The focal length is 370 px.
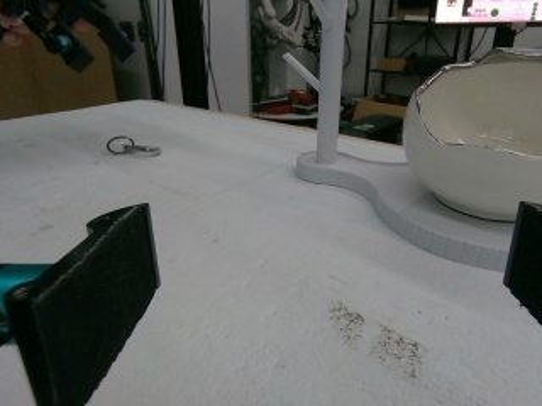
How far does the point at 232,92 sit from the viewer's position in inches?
104.75

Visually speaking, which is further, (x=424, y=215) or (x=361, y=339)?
(x=424, y=215)

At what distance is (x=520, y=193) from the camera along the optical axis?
0.212m

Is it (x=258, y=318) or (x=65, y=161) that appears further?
(x=65, y=161)

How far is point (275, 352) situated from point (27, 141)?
1.533 ft

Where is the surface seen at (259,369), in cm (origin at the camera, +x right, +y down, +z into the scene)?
(-0.4, 7.1, 15.6)

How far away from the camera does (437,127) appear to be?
28.9 centimetres

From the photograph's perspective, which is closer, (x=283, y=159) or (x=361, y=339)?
(x=361, y=339)

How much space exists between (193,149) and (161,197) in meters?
0.129

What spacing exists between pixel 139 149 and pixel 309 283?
0.307 meters

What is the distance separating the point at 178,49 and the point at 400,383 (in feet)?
5.130

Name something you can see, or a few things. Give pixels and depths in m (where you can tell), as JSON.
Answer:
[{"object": "keyring", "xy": [132, 148]}, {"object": "white stand", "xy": [405, 198], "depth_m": 0.270}]

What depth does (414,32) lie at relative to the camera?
2.914 m

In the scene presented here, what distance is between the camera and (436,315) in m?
0.175

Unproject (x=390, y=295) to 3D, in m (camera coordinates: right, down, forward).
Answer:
(0.063, 0.049, 0.191)

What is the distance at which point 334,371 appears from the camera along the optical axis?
15.1 cm

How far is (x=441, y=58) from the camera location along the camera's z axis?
2.605 m

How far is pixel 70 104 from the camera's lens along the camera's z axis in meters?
1.947
